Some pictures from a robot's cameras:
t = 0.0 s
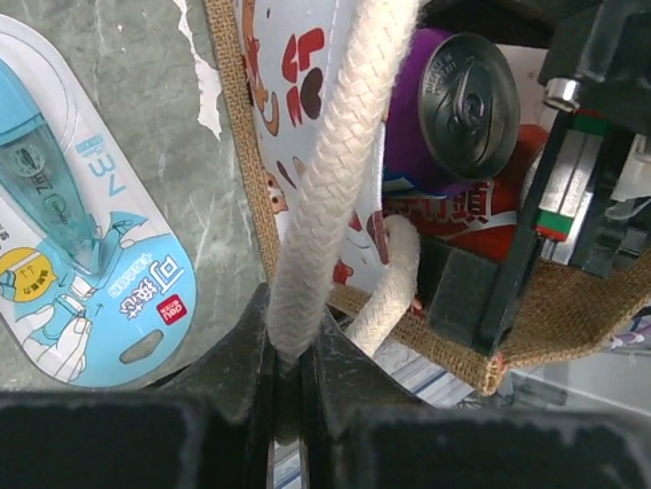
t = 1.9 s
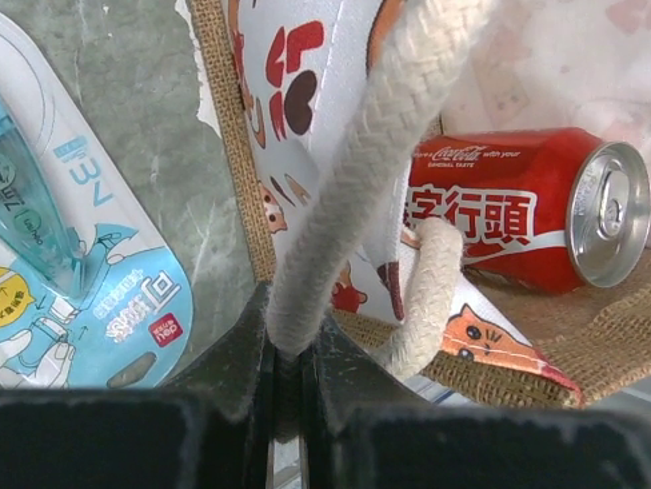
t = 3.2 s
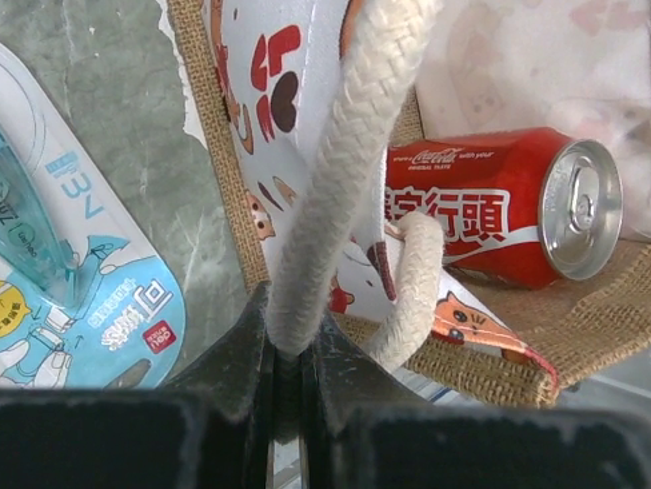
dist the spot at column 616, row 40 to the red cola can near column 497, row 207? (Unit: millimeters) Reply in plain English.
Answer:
The vector from the spot at column 616, row 40 to the red cola can near column 497, row 207 has a length of 90 millimetres.
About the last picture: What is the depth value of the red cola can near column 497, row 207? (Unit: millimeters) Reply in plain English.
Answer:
From the look of it, the red cola can near column 497, row 207 is 206 millimetres from the camera.
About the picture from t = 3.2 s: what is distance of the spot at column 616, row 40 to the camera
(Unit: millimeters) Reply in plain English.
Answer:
The z-distance from the camera to the spot at column 616, row 40 is 220 millimetres.
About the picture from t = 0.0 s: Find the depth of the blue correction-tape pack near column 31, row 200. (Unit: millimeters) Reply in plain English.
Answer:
The blue correction-tape pack near column 31, row 200 sits 194 millimetres from the camera.
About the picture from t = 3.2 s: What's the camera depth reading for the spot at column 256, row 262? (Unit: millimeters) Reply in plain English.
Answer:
The estimated depth of the spot at column 256, row 262 from the camera is 252 millimetres.
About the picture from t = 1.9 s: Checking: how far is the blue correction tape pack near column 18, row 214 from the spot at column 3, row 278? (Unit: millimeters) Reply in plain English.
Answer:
The distance from the blue correction tape pack near column 18, row 214 to the spot at column 3, row 278 is 31 millimetres.
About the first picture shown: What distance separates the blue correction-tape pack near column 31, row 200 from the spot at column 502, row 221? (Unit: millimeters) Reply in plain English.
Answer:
The blue correction-tape pack near column 31, row 200 and the spot at column 502, row 221 sit about 190 millimetres from each other.
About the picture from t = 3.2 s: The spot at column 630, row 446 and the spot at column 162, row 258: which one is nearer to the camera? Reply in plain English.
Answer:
Comparing the spot at column 630, row 446 and the spot at column 162, row 258, the smaller distance from the camera belongs to the spot at column 630, row 446.
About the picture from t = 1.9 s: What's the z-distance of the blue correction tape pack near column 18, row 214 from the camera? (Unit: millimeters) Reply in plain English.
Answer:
From where the picture was taken, the blue correction tape pack near column 18, row 214 is about 168 millimetres away.
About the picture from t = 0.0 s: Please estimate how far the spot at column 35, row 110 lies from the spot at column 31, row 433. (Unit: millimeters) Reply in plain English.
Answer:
In the real scene, the spot at column 35, row 110 and the spot at column 31, row 433 are separated by 195 millimetres, point to point.
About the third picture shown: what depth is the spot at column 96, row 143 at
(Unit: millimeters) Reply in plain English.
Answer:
Measured from the camera, the spot at column 96, row 143 is 206 millimetres away.
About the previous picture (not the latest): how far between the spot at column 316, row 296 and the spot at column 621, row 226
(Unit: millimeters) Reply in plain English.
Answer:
The estimated distance from the spot at column 621, row 226 to the spot at column 316, row 296 is 156 millimetres.
